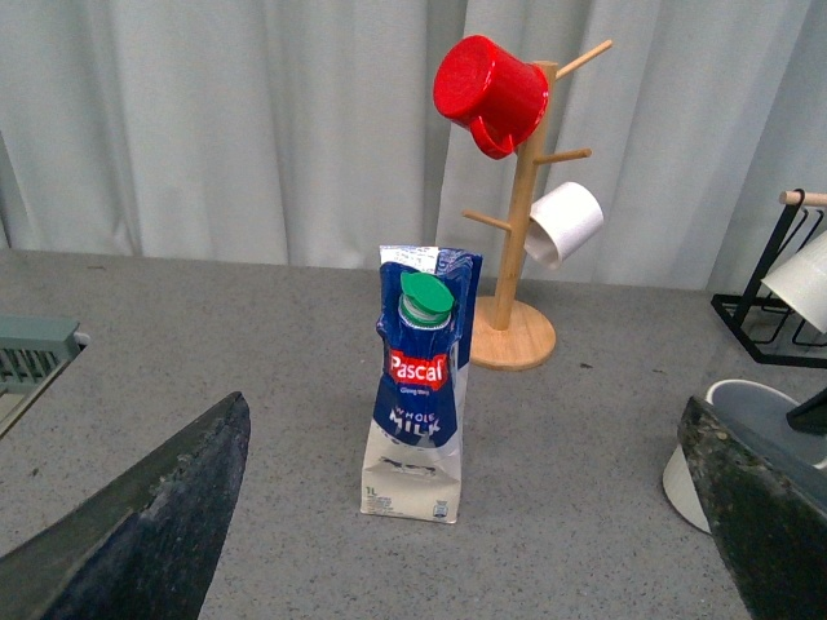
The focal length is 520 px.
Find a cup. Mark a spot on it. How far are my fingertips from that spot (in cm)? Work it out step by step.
Where the fingertips would meet: pixel (465, 412), depth ≈ 10.2 cm
Cup: pixel (566, 216), depth ≈ 51.3 cm
Ahead = object depth − fingertip depth = 51.3 − 10.2 = 41.1 cm
Right of the fingertips ≈ 14.3 cm
Down from the fingertips ≈ -12.0 cm
Total distance = √(ahead² + right² + down²) = √(41.1² + 14.3² + (-12.0)²) = 45.1 cm
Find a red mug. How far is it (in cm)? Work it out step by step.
Location: (492, 93)
Opposite edges: (449, 53), (533, 130)
Size in pixels = √((533 − 449)² + (130 − 53)²) = 114 px
Physical size ≈ 9.1 cm
Depth = focal length × physical size / size in pixels = 520 × 9.1 / 114 = 41.5 cm
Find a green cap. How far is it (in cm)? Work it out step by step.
Location: (427, 302)
Opposite edges: (401, 299), (454, 299)
Size in pixels = 454 − 401 = 53 px
Physical size ≈ 3.1 cm
Depth = focal length × physical size / size in pixels = 520 × 3.1 / 53 = 30.4 cm
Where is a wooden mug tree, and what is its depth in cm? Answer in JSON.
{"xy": [514, 339], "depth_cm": 58.0}
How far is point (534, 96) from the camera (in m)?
0.412
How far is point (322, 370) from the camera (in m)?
0.536
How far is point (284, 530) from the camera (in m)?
0.382
